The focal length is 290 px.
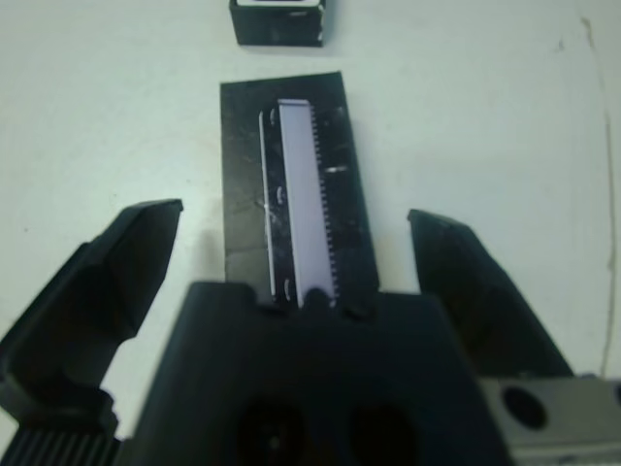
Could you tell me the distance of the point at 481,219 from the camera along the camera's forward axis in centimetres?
13.0

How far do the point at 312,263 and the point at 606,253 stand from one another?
0.438 feet

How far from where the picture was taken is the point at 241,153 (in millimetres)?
117

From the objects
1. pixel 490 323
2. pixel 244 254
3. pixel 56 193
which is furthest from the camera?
pixel 56 193

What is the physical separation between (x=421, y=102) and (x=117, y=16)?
19.5 centimetres

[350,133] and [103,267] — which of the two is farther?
[350,133]

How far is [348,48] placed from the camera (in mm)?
163

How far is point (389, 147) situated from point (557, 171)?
0.080 m

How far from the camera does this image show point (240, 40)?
0.163m

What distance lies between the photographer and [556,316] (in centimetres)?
11.6

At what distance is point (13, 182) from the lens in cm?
14.9

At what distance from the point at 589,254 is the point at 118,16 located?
0.289 m

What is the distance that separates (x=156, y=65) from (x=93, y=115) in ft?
0.149

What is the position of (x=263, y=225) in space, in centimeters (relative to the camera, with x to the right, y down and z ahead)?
(-1.1, -0.3, 10.8)

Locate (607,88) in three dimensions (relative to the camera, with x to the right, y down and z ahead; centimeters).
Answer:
(17.1, -7.9, 14.7)

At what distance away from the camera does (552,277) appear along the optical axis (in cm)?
12.1

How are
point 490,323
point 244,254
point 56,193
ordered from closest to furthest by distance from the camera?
point 490,323 < point 244,254 < point 56,193

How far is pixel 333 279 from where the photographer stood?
0.100 metres

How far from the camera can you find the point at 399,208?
13.4 cm

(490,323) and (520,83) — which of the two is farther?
(520,83)

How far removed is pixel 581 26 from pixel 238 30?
0.668 feet

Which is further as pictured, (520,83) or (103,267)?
(520,83)

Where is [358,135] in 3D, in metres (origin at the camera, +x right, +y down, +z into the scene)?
(0.033, -0.051, 0.146)
